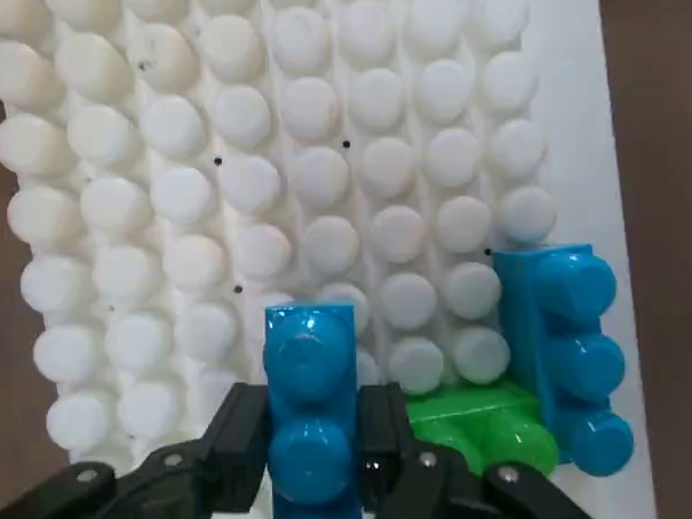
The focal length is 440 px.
Looking at this photo, is the green block at <478, 418> farther from the camera than the blue block at <309, 414>? Return a boolean.
=> true
Out of the spot at <264, 116> and the spot at <428, 463>, which one is the farther away?
=> the spot at <264, 116>
Distance from the blue block at <309, 414> to the green block at <478, 418>? Roughly is fine.
=> 9 cm
Of the spot at <582, 188> and the spot at <302, 454>, which has the smaller depth?
=> the spot at <302, 454>
